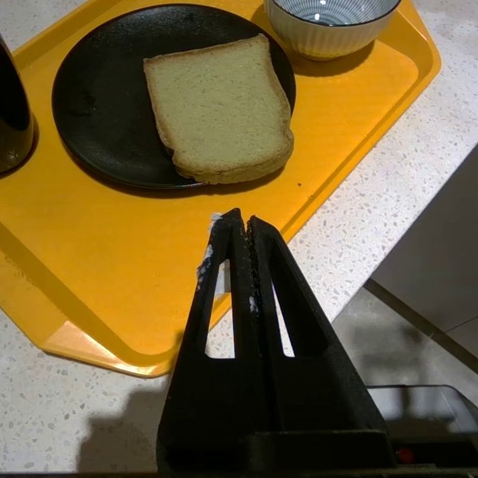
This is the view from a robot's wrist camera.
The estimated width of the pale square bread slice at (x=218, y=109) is 10 centimetres.
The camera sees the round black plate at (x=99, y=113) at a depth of 36 centimetres.
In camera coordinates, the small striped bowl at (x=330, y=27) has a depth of 33 centimetres.
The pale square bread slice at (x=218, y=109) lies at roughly 34 centimetres from the camera.
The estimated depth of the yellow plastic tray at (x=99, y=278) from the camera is 31 centimetres.
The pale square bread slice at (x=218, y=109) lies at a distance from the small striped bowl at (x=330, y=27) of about 11 centimetres.
